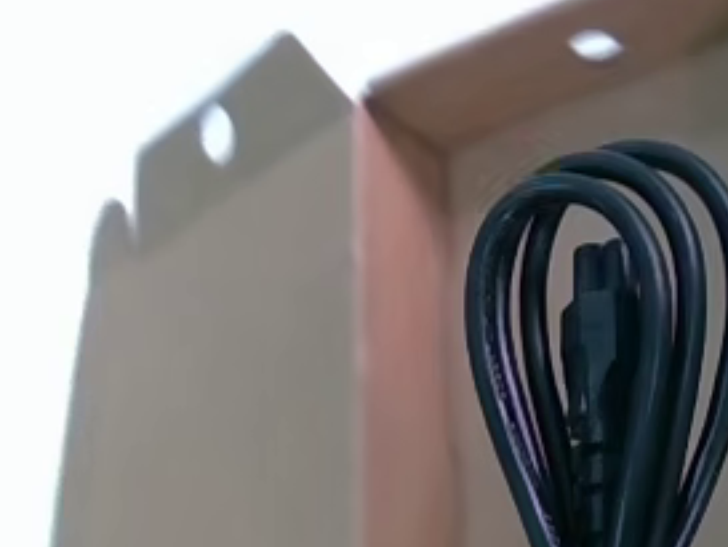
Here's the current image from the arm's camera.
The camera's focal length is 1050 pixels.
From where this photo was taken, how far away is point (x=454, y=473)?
The camera is 0.376 m from point (x=454, y=473).
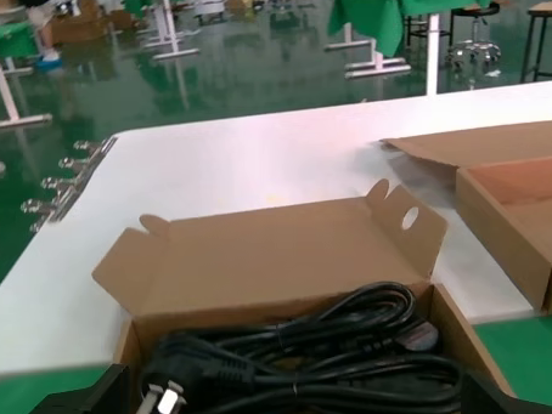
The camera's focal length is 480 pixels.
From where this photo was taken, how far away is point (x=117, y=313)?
The camera is 0.434 m from point (x=117, y=313).
